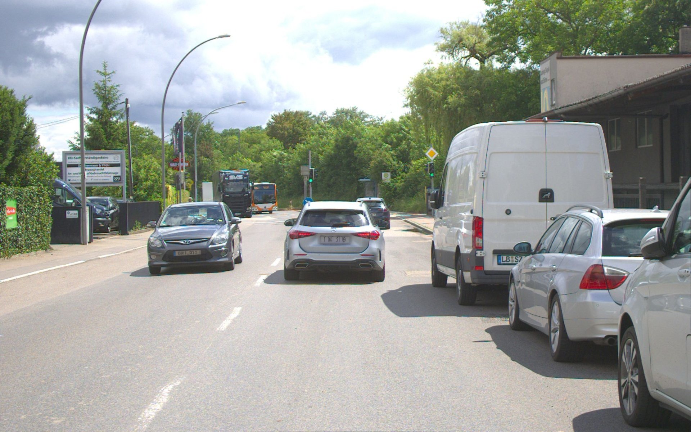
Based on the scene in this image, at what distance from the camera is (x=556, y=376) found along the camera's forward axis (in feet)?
34.7

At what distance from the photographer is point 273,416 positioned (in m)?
8.49

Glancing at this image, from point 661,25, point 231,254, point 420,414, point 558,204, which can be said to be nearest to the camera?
point 420,414

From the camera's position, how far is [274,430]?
8.02m

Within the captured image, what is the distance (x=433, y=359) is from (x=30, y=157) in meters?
24.9

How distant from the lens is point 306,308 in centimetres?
1652

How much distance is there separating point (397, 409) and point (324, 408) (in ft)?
1.76

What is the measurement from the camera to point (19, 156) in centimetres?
3268

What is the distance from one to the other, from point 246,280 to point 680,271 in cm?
1513

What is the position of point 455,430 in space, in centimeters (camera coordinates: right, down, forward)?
(74, 143, 813)

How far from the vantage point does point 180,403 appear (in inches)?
353

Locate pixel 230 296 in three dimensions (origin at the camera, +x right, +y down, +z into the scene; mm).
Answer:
(-1673, 1254, 18316)

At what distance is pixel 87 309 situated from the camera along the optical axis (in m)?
16.8

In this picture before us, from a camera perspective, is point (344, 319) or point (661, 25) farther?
point (661, 25)

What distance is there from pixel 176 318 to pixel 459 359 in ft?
15.9

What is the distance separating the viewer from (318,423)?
27.0 ft

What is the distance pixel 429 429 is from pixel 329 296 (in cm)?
1042

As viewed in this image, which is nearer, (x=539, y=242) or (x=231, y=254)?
(x=539, y=242)

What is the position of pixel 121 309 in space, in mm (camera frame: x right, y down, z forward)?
(-3022, 1327, 16790)

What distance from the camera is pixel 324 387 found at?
9.84 m

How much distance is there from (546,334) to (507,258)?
2401 millimetres

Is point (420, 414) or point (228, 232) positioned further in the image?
point (228, 232)

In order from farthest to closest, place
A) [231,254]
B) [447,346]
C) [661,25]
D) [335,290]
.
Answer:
[661,25], [231,254], [335,290], [447,346]
